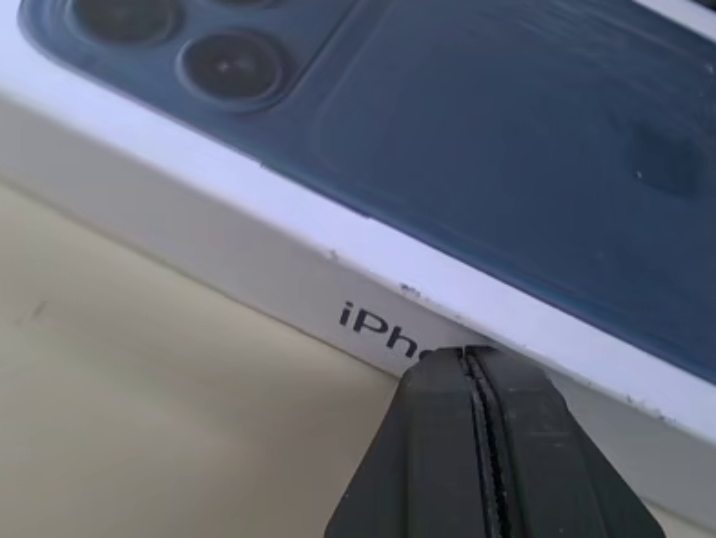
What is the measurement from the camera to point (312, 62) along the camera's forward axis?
0.109 meters

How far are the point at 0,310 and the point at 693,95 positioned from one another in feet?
0.394

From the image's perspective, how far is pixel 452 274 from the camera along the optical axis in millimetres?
93

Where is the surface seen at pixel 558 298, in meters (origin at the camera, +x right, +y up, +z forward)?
(0.027, -0.004, 0.094)

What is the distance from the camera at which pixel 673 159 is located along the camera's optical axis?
0.115m

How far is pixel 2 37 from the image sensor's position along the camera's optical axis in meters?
0.101

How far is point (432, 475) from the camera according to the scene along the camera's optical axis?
65 mm

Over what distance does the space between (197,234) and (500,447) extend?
54 mm

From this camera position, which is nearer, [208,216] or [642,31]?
[208,216]

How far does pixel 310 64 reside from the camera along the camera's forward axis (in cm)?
10.9

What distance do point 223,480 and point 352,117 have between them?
0.055 m

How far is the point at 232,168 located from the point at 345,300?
0.075ft

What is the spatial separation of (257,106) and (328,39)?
0.73 inches

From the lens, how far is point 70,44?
0.336ft

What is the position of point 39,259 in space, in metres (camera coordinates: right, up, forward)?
(-0.050, 0.001, 0.115)

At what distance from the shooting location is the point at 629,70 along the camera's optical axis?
0.411ft

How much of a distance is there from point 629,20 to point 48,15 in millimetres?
99

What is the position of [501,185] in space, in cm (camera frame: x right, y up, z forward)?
(2.1, 1.2, 10.3)

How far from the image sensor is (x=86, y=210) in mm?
111

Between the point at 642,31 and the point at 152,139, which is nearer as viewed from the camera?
the point at 152,139
